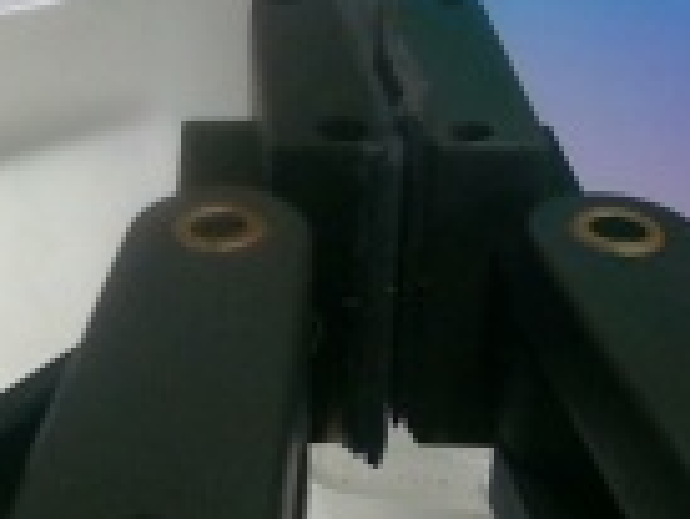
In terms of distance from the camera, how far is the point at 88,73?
0.286m

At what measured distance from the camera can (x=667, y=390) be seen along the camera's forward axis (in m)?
0.066

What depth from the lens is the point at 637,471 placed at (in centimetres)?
6.6

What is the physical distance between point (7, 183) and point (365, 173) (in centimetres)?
22.5

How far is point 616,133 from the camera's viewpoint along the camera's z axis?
0.493 feet

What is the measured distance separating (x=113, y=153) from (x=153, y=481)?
9.98 inches

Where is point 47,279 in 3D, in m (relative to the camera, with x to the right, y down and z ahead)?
(-0.078, 0.005, 0.284)

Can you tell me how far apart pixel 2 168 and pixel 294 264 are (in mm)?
236

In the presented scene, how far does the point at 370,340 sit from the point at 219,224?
0.018 m

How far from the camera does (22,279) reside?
0.283 metres

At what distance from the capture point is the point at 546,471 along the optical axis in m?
0.085

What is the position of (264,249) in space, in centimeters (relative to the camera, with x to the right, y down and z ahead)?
(-0.6, -0.1, 7.8)

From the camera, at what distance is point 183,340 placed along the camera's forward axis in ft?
0.225

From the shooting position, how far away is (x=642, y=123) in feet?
0.488

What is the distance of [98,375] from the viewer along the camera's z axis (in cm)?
6.6

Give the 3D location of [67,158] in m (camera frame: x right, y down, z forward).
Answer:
(-0.077, -0.028, 0.298)
